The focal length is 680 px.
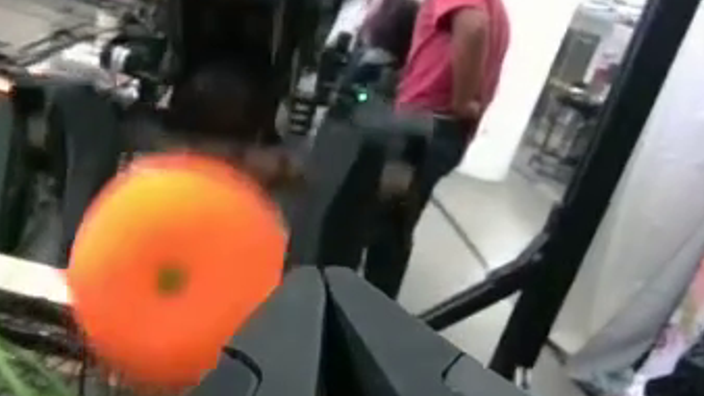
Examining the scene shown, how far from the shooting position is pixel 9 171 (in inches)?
70.92

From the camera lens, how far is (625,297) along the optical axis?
317.3cm

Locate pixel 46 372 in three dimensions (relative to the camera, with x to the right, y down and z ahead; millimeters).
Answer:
(-264, 151, 558)

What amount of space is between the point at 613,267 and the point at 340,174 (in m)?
3.21

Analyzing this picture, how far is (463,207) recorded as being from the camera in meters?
4.82

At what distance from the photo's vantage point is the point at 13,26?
5187 mm

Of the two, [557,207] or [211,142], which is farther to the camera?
[557,207]

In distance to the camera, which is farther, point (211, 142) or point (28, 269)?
point (28, 269)

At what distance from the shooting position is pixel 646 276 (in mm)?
3088

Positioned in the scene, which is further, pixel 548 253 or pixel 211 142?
pixel 548 253

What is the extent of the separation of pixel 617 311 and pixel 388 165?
3.12 m

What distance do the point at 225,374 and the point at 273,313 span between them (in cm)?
1.8

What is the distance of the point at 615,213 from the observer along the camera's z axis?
10.940 ft

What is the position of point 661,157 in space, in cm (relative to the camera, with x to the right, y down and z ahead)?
(135.4, -18.2, 315.6)

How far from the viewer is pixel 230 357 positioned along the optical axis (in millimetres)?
72

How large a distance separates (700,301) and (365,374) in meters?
3.16

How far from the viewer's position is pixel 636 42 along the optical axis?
0.67m

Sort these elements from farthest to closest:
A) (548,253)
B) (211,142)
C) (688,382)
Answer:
(688,382) > (548,253) > (211,142)

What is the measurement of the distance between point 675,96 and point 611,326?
105.9 centimetres

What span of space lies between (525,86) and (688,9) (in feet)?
15.89

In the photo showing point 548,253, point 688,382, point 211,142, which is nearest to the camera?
point 211,142

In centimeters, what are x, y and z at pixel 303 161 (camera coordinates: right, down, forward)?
(-2.3, -1.7, 30.9)

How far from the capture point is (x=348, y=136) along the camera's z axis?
318 mm
